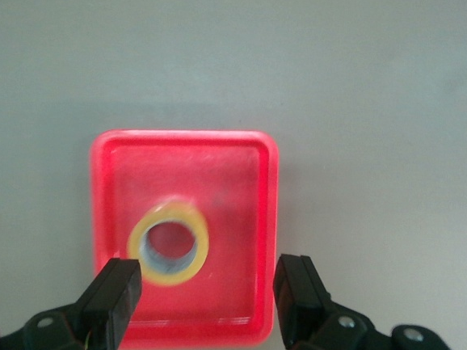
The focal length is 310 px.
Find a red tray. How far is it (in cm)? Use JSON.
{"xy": [221, 173], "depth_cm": 47.9}
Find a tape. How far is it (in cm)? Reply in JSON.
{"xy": [160, 270], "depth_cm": 45.1}
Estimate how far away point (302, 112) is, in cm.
47.6
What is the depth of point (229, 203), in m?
0.486
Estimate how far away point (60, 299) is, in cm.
48.5
